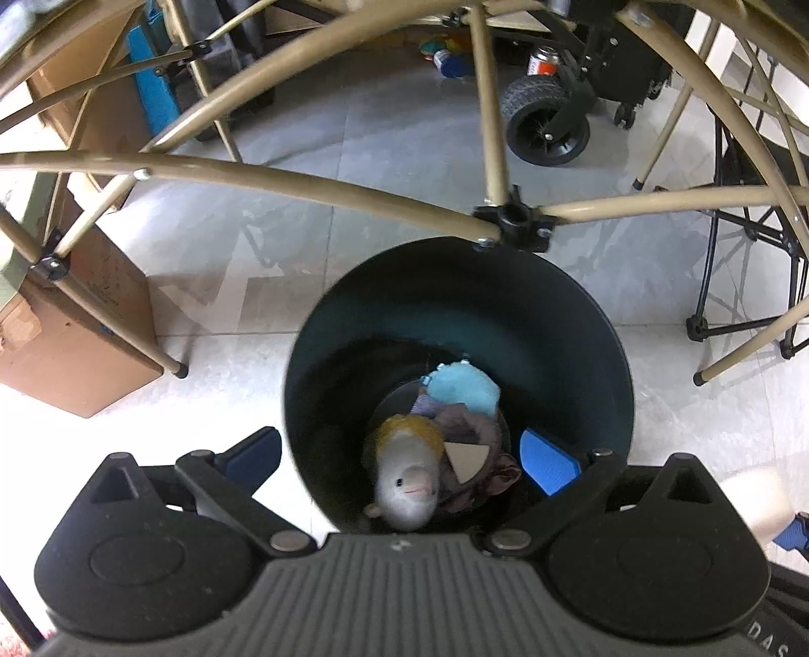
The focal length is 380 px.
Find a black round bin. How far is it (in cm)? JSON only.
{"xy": [457, 282], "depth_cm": 30.0}
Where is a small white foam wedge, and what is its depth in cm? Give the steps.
Pixel: (465, 460)
Opposite edges: (463, 483), (466, 443)
Apparent size = √((466 - 463)² + (483 - 443)²) = 40 px
Actual size ≈ 3.7 cm
Depth = focal length · actual size / apparent size = 380 · 3.7 / 40 = 35.1 cm
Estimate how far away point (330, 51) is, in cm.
11.9
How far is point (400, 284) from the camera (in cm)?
28.8
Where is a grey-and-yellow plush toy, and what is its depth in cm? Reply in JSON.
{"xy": [407, 478], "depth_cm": 27.3}
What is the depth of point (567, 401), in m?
0.296
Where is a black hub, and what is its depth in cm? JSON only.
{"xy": [513, 222], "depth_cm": 20.4}
